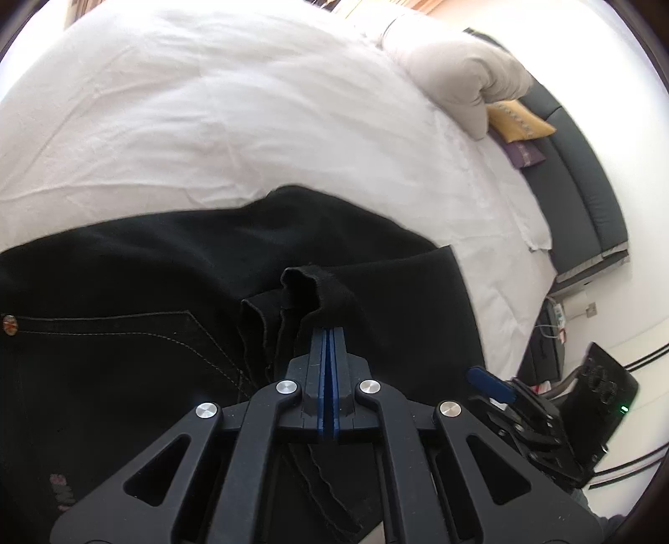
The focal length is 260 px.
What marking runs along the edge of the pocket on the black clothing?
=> A thin line of pale stitching runs along it.
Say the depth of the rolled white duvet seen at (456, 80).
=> 26.1 in
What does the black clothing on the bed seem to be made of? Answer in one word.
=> Denim
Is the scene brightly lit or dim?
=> The scene is brightly lit.
